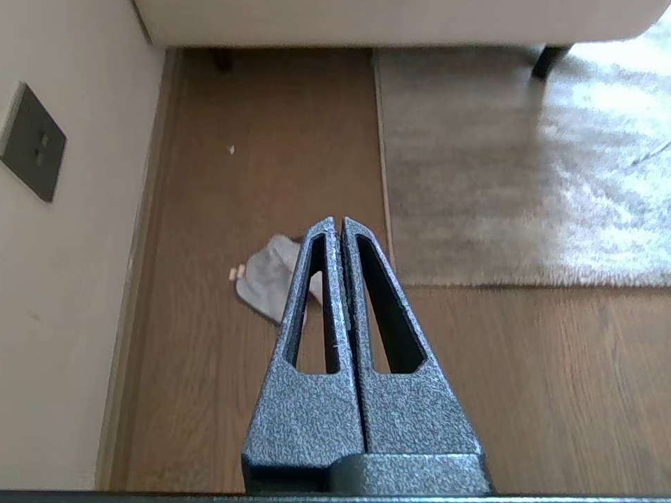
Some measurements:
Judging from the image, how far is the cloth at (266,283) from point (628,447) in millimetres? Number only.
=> 584
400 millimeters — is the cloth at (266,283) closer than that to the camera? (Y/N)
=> N
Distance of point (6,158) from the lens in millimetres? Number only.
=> 375
